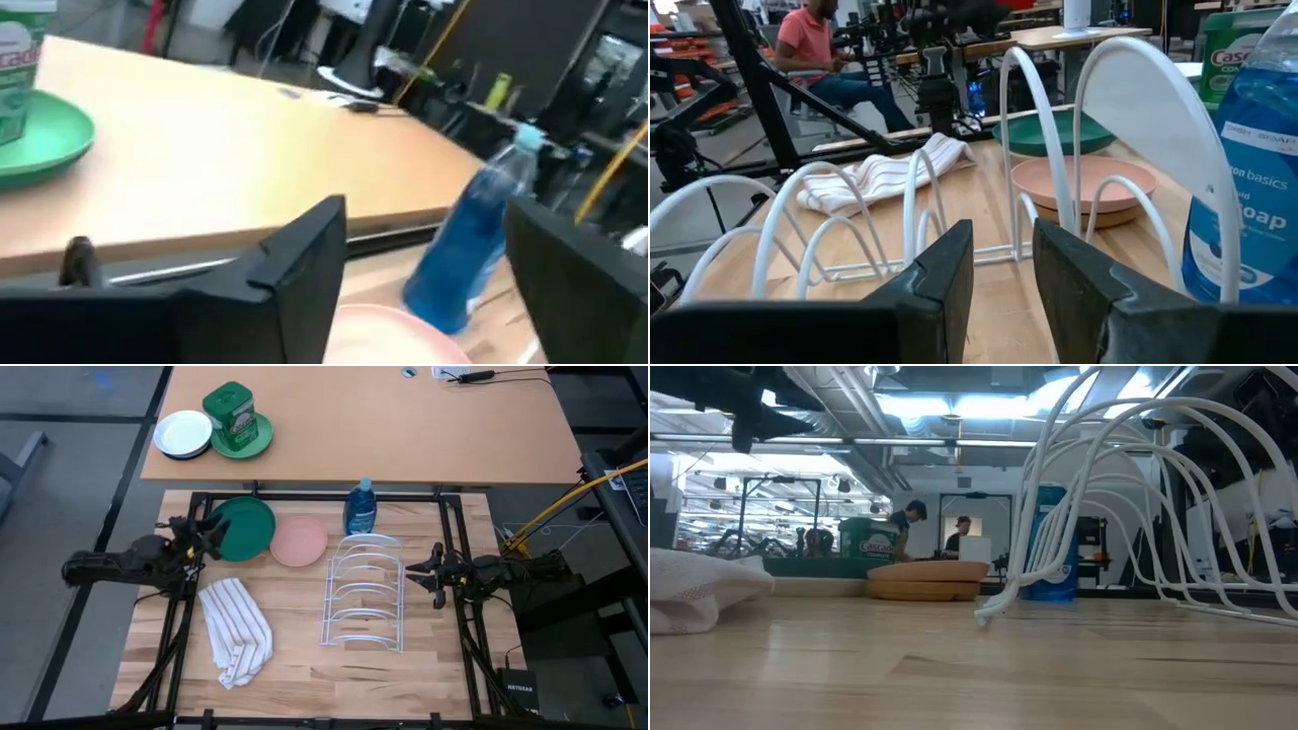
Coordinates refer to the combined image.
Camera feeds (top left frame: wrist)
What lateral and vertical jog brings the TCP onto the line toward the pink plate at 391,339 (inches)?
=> 0.0 in to the left, then 11.4 in down.
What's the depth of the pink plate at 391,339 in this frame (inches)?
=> Roughly 17.0 in.
